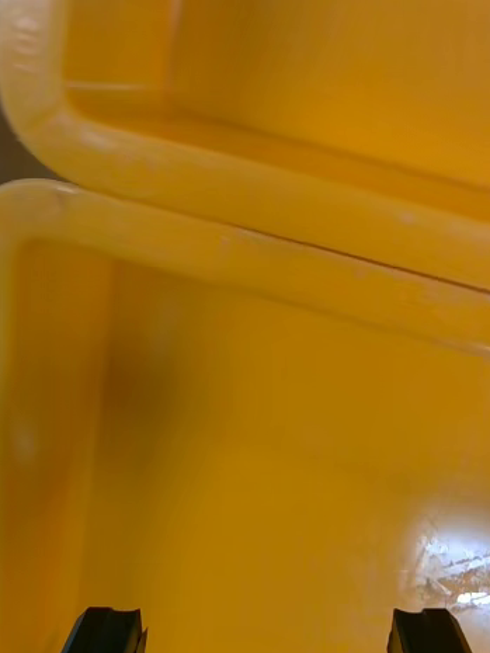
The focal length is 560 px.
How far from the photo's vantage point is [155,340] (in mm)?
218

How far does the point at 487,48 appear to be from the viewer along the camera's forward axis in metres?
0.17

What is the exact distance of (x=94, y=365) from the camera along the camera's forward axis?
220 mm

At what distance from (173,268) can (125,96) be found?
0.186 ft

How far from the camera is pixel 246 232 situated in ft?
0.43

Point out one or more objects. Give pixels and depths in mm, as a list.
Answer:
- bin (294, 471): 226 mm

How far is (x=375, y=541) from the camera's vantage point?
231mm

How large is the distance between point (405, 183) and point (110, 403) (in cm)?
14.4

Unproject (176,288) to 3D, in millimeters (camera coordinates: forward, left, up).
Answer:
(209, 25, 14)

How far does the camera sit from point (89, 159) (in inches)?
5.20

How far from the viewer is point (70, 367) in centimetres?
19.6

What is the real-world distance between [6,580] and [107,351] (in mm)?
89

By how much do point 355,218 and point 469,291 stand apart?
0.03 meters

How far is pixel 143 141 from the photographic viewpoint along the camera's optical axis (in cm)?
12.9

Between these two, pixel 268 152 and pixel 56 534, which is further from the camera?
pixel 56 534

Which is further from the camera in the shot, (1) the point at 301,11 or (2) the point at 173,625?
(2) the point at 173,625

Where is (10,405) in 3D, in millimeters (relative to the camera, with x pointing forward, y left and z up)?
(161, 67, -23)

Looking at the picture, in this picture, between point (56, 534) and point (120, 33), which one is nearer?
point (120, 33)
